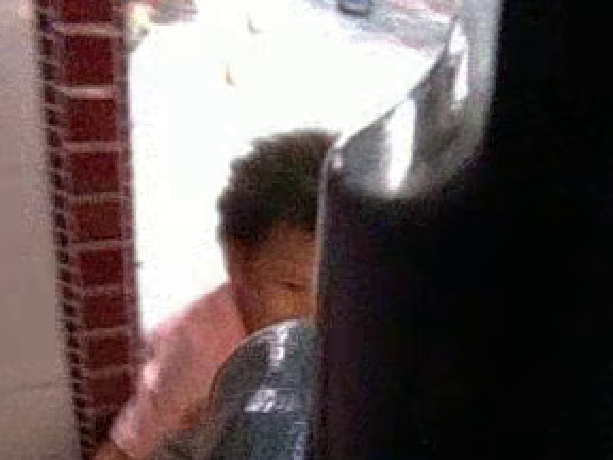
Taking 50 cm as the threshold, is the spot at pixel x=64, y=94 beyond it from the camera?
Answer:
Yep
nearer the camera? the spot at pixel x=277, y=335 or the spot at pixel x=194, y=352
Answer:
The spot at pixel x=277, y=335
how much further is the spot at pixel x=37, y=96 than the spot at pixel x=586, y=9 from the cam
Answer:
Approx. 64.9 cm
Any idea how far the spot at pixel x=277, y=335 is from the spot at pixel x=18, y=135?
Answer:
Approx. 66.5 cm
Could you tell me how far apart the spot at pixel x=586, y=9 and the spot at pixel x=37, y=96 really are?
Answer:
Approx. 69.1 cm
